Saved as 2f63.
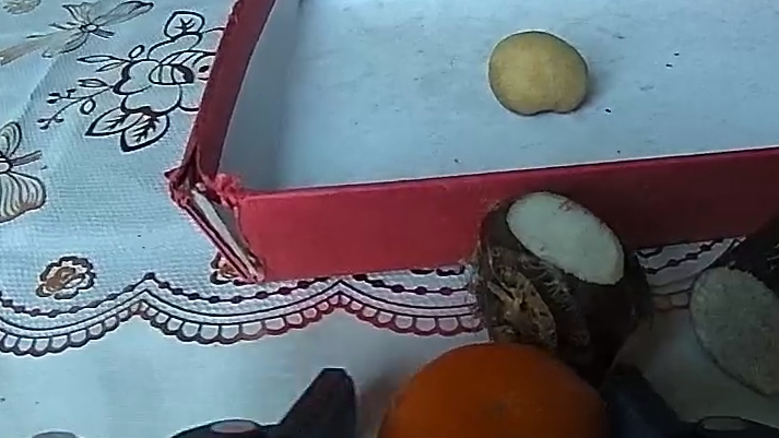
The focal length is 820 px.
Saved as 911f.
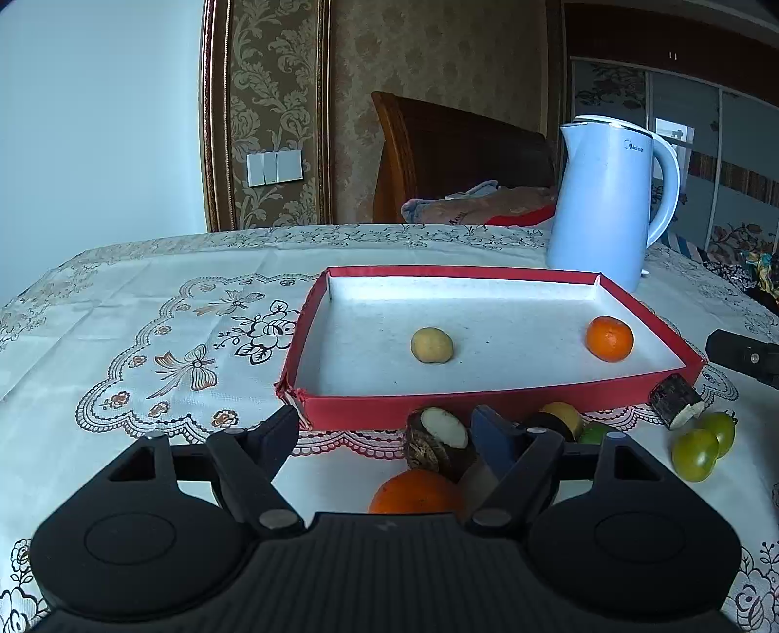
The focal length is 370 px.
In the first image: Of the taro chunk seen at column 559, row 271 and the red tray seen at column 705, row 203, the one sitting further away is the red tray.
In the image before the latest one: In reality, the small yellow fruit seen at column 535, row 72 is 3.2 centimetres wide.
